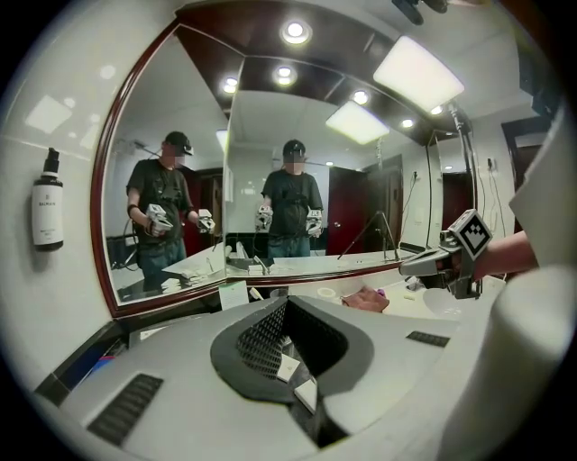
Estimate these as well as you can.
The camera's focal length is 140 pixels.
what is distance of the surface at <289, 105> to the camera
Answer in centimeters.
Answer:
100 cm
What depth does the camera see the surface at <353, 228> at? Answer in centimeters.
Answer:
199 cm
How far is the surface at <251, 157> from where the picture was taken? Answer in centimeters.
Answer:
177 cm
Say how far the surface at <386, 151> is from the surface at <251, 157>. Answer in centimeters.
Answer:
191 cm
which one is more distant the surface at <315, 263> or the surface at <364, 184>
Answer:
The surface at <364, 184>
